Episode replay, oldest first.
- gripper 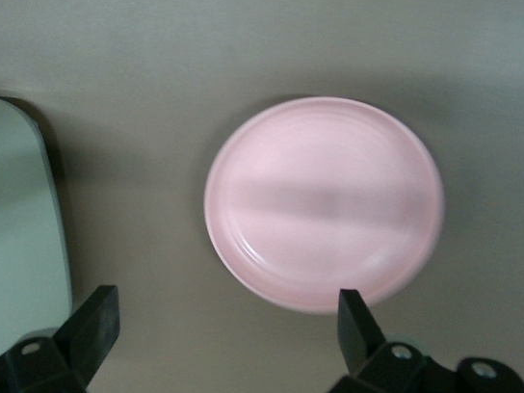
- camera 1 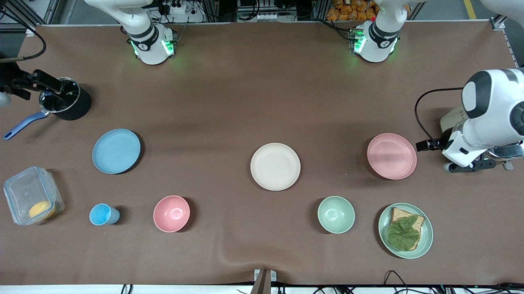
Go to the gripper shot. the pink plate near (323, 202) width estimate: 20.9 centimeters
